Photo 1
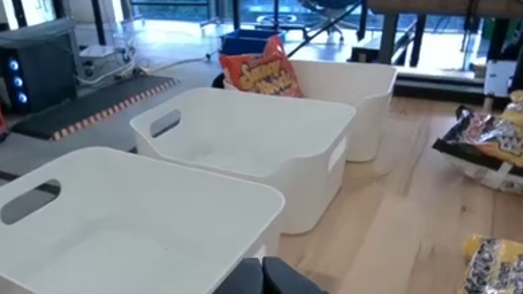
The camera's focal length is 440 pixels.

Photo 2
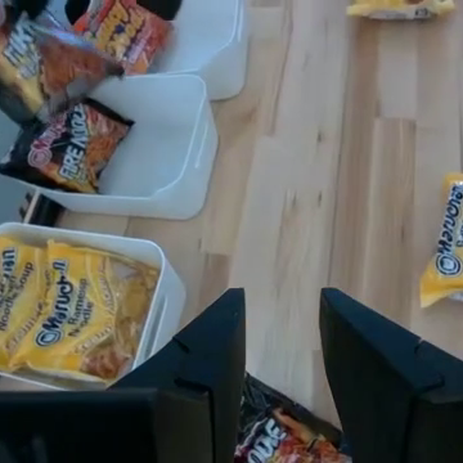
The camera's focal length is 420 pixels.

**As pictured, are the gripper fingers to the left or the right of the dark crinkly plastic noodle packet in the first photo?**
left

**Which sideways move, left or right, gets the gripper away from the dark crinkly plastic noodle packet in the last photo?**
right

